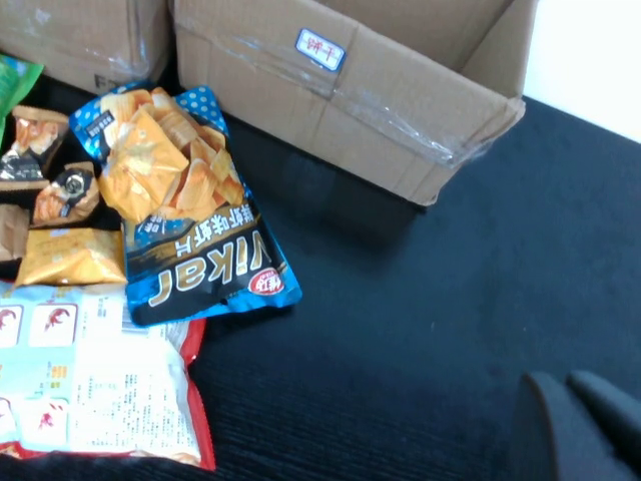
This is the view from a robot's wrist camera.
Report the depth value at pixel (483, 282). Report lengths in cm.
61.3 cm.
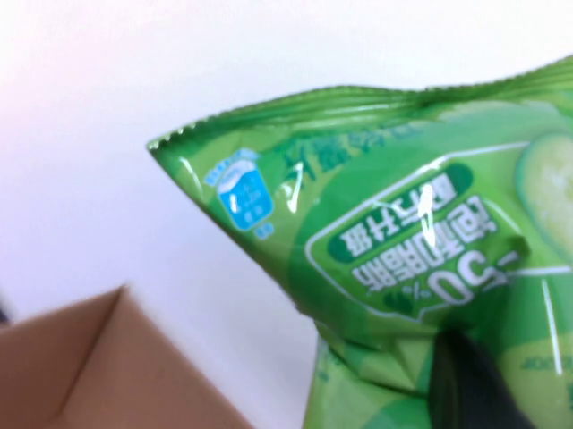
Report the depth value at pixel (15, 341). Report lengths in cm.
38.8 cm.
